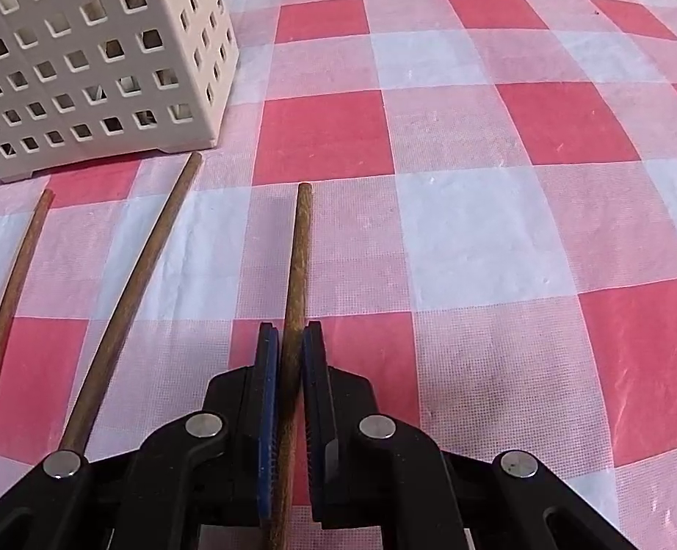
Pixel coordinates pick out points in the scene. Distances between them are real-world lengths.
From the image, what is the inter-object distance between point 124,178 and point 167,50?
0.068m

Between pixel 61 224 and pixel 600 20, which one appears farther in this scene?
pixel 600 20

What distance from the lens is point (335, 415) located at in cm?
8.3

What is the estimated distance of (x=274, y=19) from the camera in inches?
10.06

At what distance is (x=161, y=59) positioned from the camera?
14.6cm

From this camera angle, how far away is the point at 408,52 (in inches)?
8.59

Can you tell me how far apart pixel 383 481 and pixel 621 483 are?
8.5 centimetres

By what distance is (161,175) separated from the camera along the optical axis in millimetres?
184

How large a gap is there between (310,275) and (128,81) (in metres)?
0.110

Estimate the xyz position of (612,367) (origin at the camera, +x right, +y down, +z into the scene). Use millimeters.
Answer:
(85, 30, 121)

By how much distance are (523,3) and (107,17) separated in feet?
0.842

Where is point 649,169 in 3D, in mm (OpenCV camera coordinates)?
(137, -41, 160)

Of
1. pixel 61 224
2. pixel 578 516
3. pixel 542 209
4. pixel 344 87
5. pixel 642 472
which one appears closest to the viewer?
pixel 578 516

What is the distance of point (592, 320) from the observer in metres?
0.130

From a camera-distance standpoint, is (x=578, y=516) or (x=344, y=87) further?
(x=344, y=87)

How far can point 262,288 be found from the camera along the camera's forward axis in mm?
149

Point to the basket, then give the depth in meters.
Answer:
(67, 51), 0.136 meters

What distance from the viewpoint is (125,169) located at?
189 millimetres
